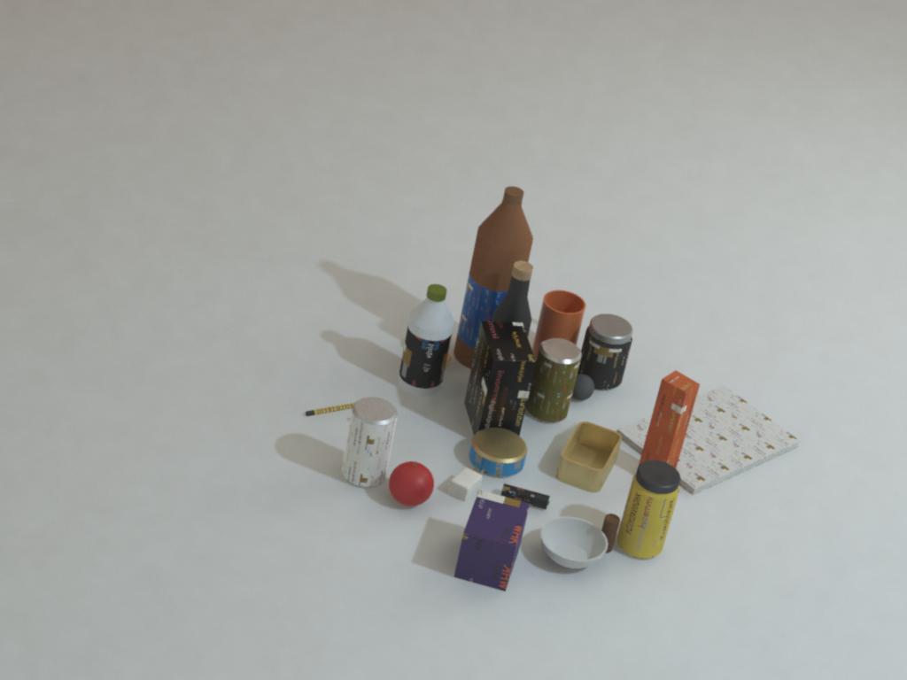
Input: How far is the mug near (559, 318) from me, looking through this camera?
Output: About 3.22 metres.
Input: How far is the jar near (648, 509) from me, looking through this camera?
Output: About 2.86 metres.
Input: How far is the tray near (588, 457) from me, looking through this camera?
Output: About 3.09 metres.
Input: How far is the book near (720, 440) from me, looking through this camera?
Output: About 3.17 metres.
